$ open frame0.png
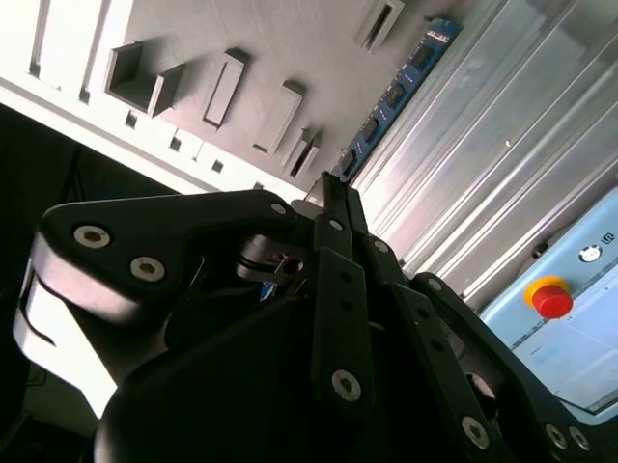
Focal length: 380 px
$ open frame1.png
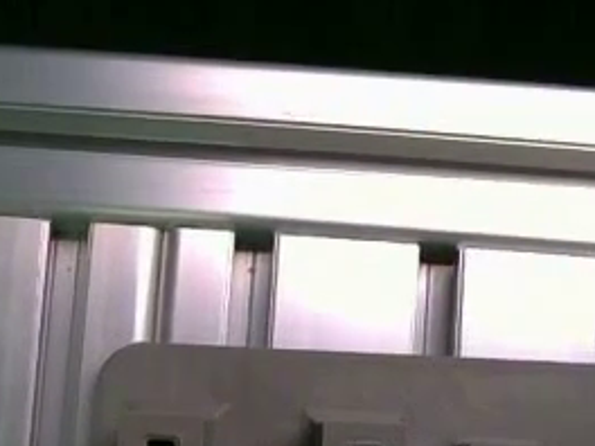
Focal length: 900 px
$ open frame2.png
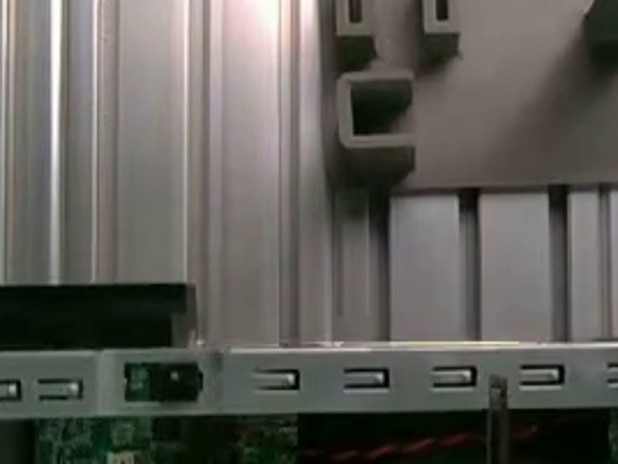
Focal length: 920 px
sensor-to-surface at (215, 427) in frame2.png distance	35.2 cm.
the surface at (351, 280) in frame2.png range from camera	40.0 cm.
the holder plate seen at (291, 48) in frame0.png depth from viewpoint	27.5 cm.
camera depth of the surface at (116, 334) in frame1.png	18.5 cm.
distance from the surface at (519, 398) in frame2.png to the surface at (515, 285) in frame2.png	17.6 cm.
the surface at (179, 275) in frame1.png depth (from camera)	18.8 cm.
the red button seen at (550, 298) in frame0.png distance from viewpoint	31.9 cm.
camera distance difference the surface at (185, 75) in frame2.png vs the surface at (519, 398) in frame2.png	19.9 cm.
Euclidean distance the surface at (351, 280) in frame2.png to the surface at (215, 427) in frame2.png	9.0 cm.
